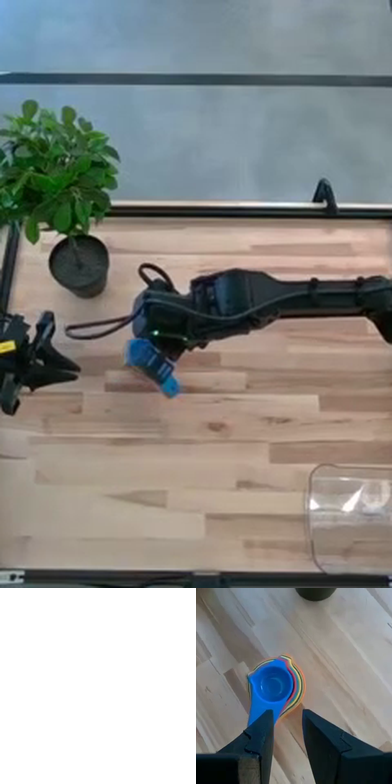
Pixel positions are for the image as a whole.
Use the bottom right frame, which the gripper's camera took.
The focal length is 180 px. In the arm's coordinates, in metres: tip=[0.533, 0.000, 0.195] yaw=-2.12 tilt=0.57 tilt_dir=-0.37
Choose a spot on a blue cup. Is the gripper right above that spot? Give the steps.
Blue cup: pixel (272, 686)
Going straight down, the gripper lands at: (292, 720)
Offset right in the image ≈ -0.026 m
Offset up in the image ≈ 0.047 m
Image right, in the arm's axes = (cos(yaw), sin(yaw)) = (cos(-2.12), sin(-2.12)) = (-0.522, -0.853)
Image up, in the arm's axes = (-sin(yaw), cos(yaw)) = (0.853, -0.522)
Move = offset right × image right + offset up × image up = -0.026 × (-0.522, -0.853) + 0.047 × (0.853, -0.522) = (0.054, -0.002) m
Target = tip + move = (0.533, 0.000) + (0.054, -0.002) = (0.587, -0.002) m
Distance to move = √(0.054² + (-0.002)²) = 0.054 m
Lined up (within 0.02 m)? 0.054 ≥ 0.02, so no
